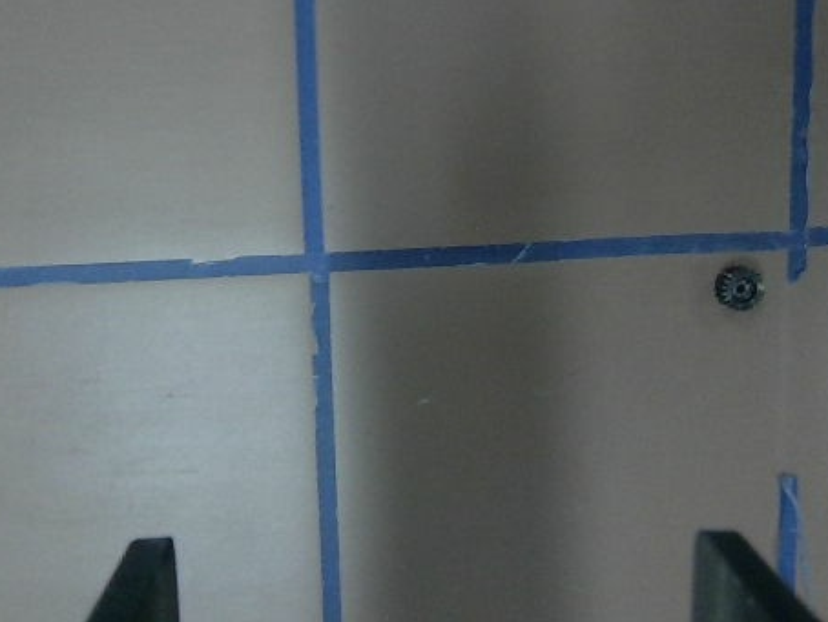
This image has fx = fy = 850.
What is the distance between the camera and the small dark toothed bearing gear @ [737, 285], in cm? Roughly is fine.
around 43 cm

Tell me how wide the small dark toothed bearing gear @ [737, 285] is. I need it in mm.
around 24 mm

